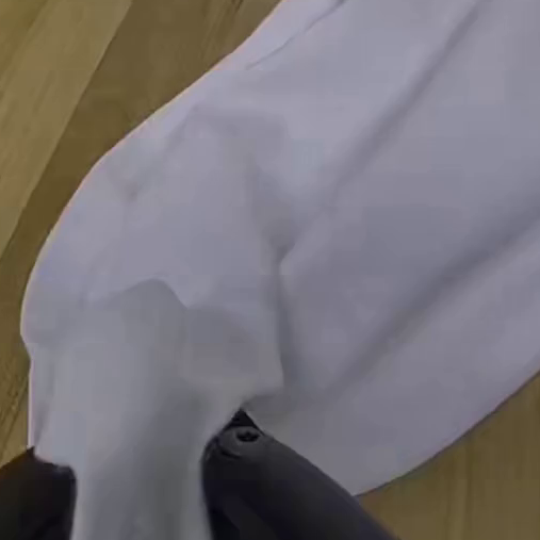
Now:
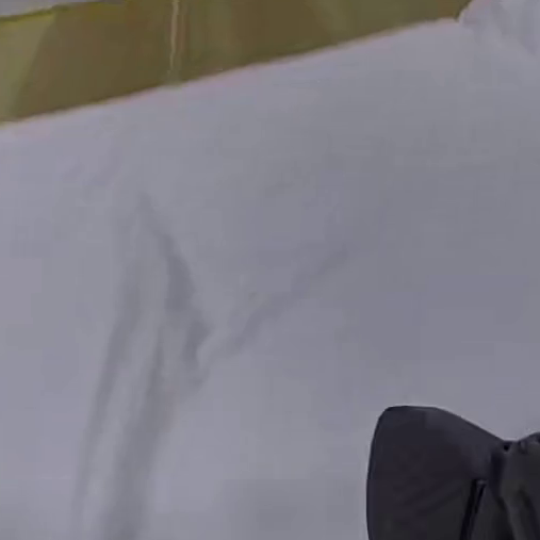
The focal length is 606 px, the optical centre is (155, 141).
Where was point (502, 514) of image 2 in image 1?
on the gripper
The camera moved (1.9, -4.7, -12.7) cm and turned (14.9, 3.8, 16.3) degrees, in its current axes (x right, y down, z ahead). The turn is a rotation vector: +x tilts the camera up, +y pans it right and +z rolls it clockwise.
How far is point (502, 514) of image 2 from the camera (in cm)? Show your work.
Same point in image 1: it moves with the camera, so can't triangulate
Depth by eye ~ 6.4 cm
